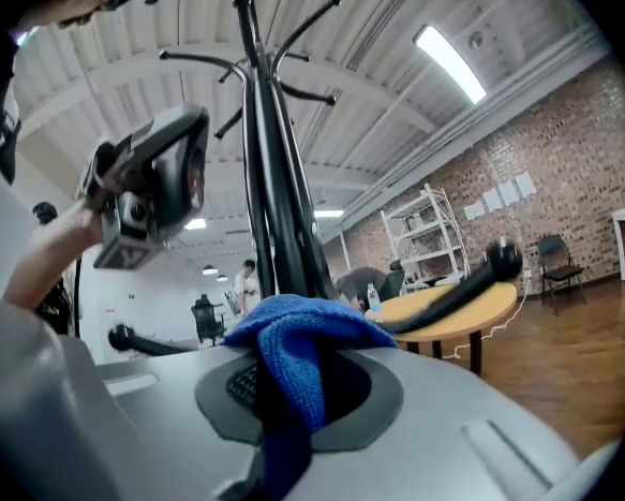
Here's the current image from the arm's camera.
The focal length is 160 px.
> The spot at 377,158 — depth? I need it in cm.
Close to 290.0 cm.
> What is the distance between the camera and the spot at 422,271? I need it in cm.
Looks like 297.3 cm.
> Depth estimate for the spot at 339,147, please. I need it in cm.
I'd estimate 250.5 cm.
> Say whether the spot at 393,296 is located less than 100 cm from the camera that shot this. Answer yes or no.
No
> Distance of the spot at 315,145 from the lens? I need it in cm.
237.3 cm from the camera.
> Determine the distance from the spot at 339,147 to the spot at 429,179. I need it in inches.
The distance is about 69.8 in.
